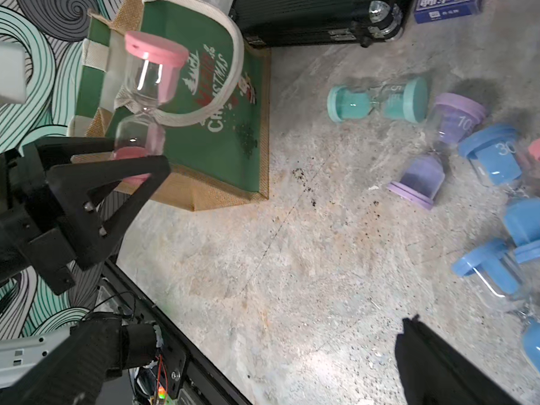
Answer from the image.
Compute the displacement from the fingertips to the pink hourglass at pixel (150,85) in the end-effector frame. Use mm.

You'd move 69 mm left, 37 mm up and 159 mm forward.

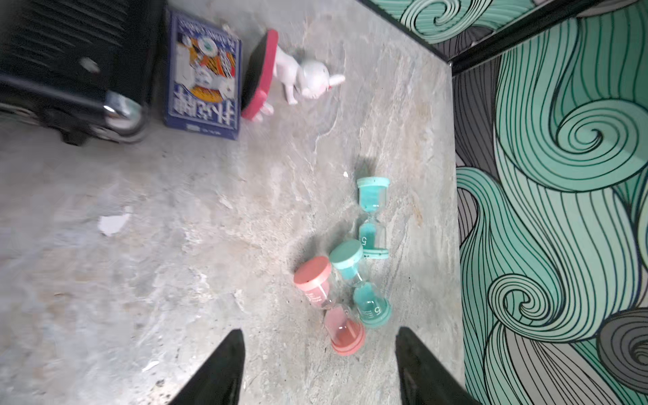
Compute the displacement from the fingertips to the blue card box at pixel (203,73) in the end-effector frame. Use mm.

You'd move 104 mm left, 96 mm up and 169 mm forward.

